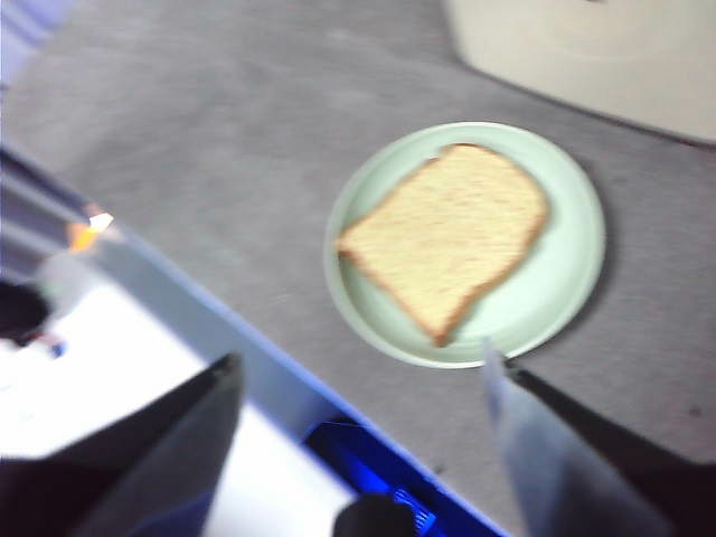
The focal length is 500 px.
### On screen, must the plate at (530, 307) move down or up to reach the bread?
up

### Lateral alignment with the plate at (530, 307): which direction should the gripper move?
right

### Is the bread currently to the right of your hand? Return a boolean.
true

